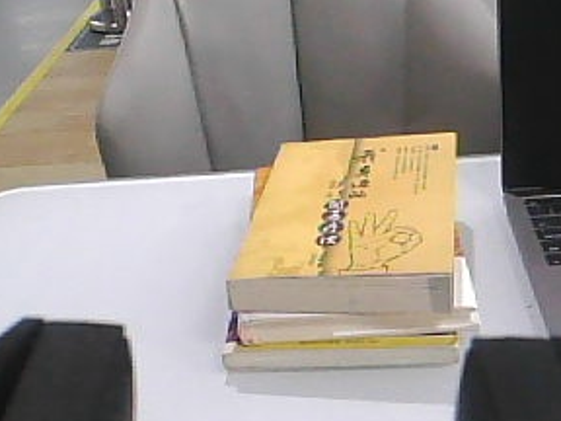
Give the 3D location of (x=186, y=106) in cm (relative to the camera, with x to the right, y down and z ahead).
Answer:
(-11.0, -12.1, 110.8)

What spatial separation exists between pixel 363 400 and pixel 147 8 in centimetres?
64.7

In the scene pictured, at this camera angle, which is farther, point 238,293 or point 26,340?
point 238,293

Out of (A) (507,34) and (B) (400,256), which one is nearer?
(B) (400,256)

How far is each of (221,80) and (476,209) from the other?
43.5cm

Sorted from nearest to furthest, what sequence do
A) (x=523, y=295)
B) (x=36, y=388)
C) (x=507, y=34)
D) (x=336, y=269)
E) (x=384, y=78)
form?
(x=36, y=388) → (x=336, y=269) → (x=523, y=295) → (x=507, y=34) → (x=384, y=78)

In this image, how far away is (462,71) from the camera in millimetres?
1056

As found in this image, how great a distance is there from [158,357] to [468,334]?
0.209m

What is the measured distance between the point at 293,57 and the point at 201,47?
0.363 feet

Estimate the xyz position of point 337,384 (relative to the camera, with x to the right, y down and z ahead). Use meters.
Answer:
(0.037, 0.111, 0.615)

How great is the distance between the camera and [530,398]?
0.320ft

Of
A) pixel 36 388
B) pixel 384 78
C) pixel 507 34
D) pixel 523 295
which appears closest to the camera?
pixel 36 388

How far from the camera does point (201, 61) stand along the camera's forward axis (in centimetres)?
112.0

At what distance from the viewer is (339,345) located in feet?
2.047

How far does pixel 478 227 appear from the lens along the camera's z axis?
77.1 cm

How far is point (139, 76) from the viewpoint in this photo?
106.5 centimetres

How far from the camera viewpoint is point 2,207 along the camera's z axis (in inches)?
34.72

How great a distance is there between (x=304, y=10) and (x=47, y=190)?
39.4 centimetres

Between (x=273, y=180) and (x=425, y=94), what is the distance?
42.8cm

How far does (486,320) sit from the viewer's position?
2.164 feet

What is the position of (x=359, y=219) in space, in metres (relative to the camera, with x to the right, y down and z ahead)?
(0.055, 0.006, 0.665)

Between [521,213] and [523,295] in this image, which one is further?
[521,213]

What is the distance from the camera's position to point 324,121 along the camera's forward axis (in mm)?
1172
